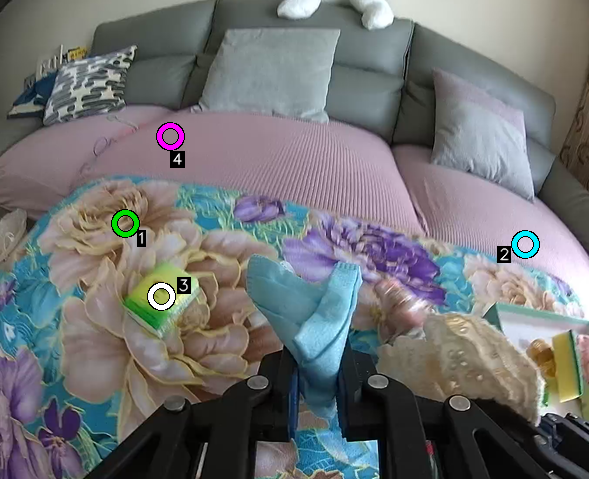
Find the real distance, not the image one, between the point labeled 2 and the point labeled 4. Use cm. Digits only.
84.8

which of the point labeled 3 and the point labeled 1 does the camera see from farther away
point labeled 1

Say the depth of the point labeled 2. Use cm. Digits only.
43.0

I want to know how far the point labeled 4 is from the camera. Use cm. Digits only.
55.1

